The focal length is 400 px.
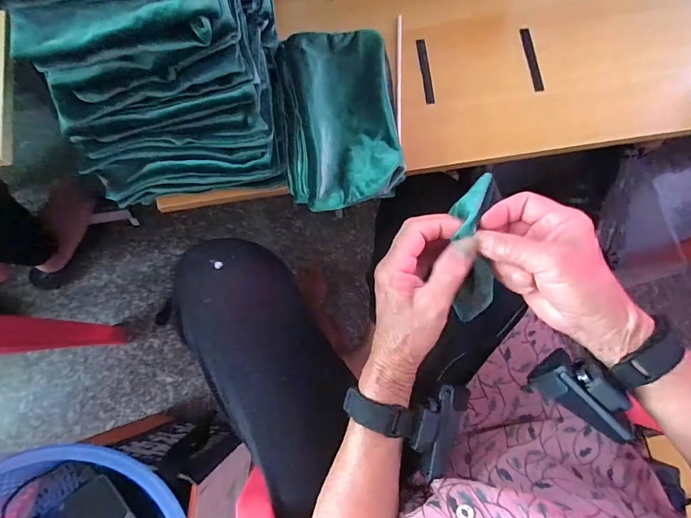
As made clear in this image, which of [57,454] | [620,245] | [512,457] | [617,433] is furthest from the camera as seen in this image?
[620,245]

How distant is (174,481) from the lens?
487 mm

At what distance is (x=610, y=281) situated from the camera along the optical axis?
298 mm

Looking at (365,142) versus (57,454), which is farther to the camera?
(57,454)

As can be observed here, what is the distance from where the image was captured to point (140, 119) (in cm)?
35.4

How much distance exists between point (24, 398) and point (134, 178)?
716 mm

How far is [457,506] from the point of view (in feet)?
1.00

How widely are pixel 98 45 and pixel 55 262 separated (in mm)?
635

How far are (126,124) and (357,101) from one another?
0.21m

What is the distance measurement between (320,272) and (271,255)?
49.8 cm

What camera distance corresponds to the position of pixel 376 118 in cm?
38.4

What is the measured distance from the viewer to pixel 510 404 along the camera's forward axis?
1.359ft

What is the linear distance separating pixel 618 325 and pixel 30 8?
49.2 cm

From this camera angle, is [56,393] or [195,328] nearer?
[195,328]

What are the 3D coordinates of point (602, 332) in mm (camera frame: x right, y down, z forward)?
(189, 54, 297)

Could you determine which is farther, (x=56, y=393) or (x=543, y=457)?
(x=56, y=393)

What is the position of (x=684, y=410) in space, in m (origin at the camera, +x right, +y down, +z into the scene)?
(0.247, 0.111, 0.294)

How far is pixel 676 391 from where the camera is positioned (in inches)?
11.53

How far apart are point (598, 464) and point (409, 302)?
0.818 feet

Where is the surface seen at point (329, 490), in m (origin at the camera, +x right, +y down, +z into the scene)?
(-0.013, 0.193, 0.335)

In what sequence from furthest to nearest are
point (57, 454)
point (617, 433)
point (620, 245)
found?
point (620, 245), point (57, 454), point (617, 433)

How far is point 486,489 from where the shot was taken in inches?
12.12

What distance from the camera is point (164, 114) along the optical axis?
13.93 inches
